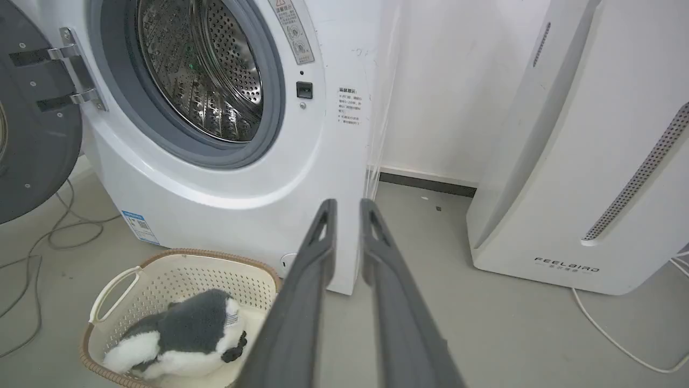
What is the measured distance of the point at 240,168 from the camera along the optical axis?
19.15 inches

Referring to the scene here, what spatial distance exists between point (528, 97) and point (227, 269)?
704mm

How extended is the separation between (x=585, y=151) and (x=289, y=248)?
0.569 metres

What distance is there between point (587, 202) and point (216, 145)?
2.425ft

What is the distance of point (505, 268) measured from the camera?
0.668 metres

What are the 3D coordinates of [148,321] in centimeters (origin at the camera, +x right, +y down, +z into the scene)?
(-34.9, 23.4, 46.3)

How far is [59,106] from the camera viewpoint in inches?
16.70

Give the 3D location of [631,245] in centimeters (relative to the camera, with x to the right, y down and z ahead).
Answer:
(60.5, 11.2, 52.2)

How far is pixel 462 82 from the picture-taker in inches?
29.34

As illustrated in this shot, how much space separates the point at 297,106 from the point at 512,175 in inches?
18.30

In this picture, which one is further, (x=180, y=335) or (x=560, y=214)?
(x=560, y=214)

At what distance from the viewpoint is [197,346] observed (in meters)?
0.434

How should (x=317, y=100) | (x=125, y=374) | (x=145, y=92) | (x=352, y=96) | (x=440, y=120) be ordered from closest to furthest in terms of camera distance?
1. (x=352, y=96)
2. (x=317, y=100)
3. (x=125, y=374)
4. (x=145, y=92)
5. (x=440, y=120)

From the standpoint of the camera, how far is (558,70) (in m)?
0.421

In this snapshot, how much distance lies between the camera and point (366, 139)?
1.191 ft

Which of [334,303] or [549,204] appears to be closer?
[549,204]

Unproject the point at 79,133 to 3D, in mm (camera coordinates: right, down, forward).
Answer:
(-487, -109, 470)

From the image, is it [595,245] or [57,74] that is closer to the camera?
[57,74]

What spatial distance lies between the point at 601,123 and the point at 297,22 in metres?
0.487

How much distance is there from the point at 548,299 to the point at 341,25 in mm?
776

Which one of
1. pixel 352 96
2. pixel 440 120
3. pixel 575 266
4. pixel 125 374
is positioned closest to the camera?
pixel 352 96

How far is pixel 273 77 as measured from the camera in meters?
0.362

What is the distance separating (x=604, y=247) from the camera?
21.36 inches
